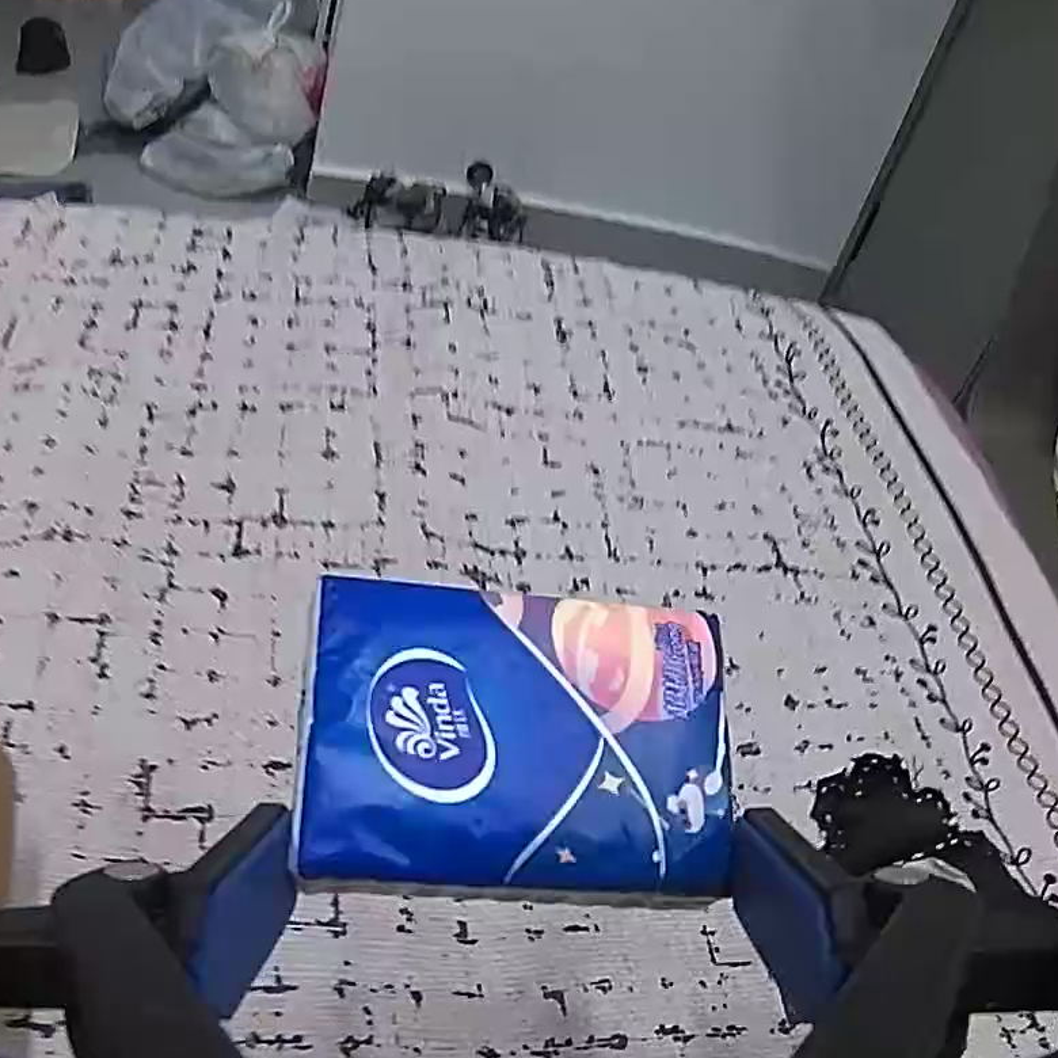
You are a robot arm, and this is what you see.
Let's figure out how wide the blue tissue pack is. Use m.
Close to 0.064 m.

Please give distance of the patterned white cloth at <99, 436> from the blue tissue pack at <476, 735>. Use m.
Just about 0.342 m.

How far does the camera sit from the blue tissue pack? Use m.
It's 0.146 m away.

